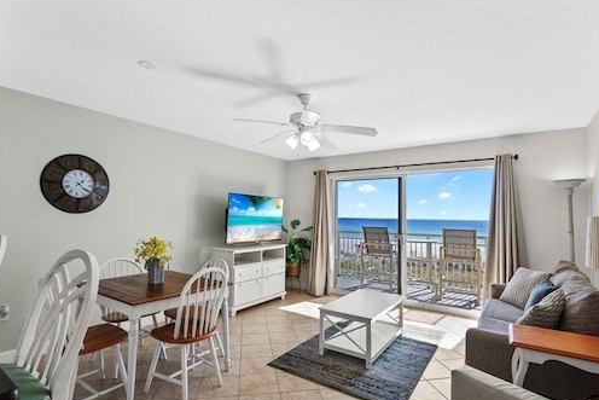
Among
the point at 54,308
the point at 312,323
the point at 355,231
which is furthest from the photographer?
the point at 355,231

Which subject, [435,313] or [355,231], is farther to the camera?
[355,231]

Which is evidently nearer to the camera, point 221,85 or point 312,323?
point 221,85

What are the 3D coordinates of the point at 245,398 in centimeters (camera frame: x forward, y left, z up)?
(217, 39, -144)

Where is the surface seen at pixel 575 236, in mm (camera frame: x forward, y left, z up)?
(3468, -3143, -421)

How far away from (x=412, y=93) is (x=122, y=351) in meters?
3.54

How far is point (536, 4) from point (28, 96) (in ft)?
12.5

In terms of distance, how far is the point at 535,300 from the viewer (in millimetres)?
2341

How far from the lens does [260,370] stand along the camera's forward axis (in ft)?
8.38

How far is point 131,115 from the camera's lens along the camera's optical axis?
11.0ft

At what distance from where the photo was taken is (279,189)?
5.65 metres

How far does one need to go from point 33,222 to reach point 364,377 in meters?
3.21

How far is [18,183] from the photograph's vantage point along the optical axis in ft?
8.94

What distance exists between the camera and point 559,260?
3516 mm

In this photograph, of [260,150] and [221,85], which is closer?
[221,85]

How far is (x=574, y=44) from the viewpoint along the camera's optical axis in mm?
1905

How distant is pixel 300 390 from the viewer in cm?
227

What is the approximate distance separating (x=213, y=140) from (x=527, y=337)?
13.2ft

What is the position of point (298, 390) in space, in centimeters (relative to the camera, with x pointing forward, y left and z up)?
(227, 0, -145)

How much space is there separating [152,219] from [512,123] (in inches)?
168

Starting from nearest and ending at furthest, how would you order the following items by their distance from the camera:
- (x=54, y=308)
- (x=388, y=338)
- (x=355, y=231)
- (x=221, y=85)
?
(x=54, y=308), (x=221, y=85), (x=388, y=338), (x=355, y=231)

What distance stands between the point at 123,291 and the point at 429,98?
2934 mm

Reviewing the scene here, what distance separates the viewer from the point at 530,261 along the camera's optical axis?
368 centimetres
